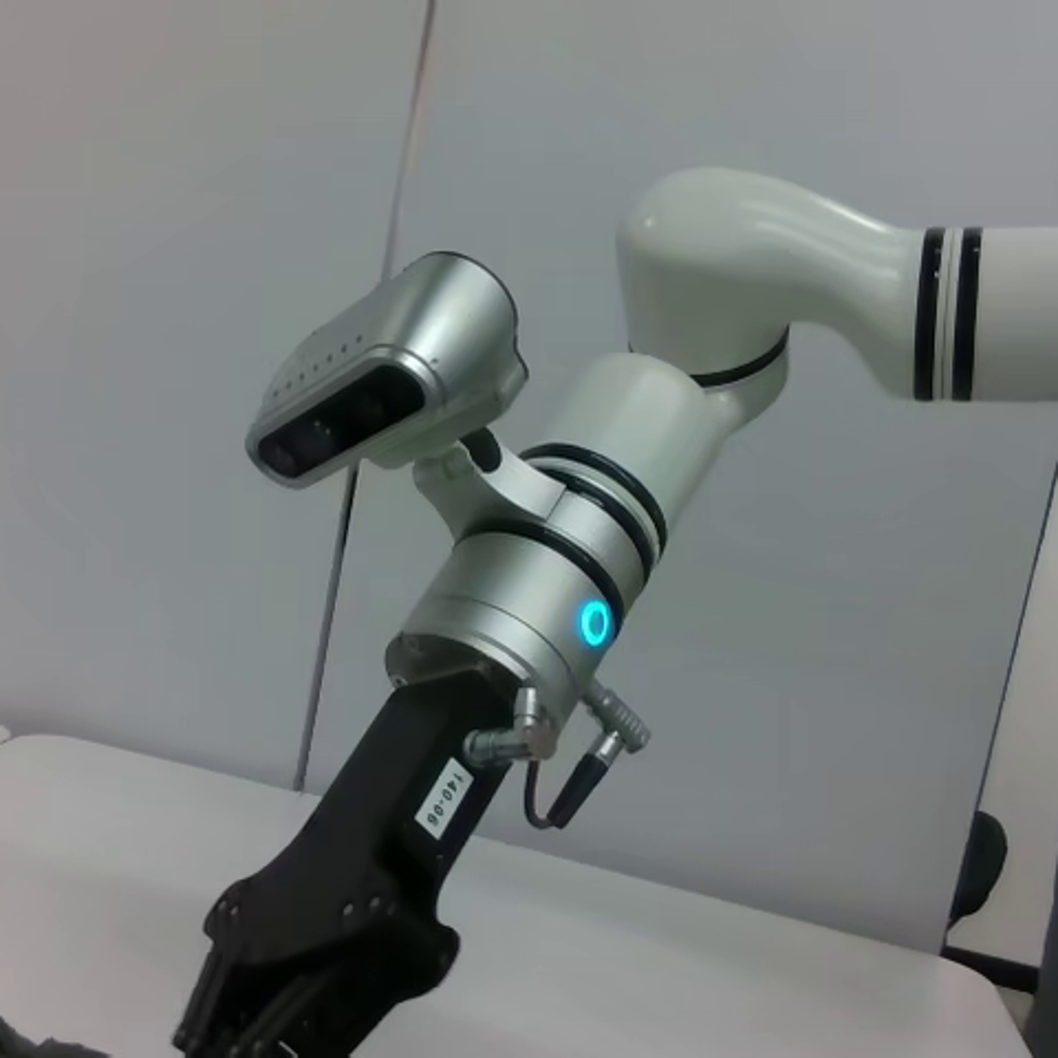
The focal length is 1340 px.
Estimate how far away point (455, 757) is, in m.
0.428
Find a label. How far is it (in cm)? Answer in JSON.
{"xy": [439, 805], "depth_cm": 41.9}
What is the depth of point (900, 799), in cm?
77.7
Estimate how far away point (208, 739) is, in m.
0.868
